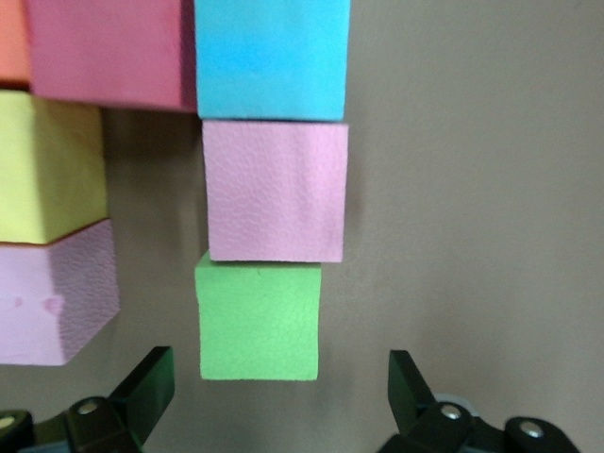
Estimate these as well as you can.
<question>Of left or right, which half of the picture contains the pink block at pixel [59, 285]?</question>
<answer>left</answer>
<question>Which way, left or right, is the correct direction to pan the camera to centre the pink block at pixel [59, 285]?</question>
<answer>left</answer>
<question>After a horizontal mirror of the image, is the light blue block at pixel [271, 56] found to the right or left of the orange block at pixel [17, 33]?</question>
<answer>left</answer>
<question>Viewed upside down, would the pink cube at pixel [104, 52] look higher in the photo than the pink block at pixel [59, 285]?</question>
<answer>no</answer>
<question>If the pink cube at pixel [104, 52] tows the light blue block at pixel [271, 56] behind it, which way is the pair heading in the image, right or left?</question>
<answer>left</answer>
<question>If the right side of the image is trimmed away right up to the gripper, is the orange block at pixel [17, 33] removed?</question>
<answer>no</answer>
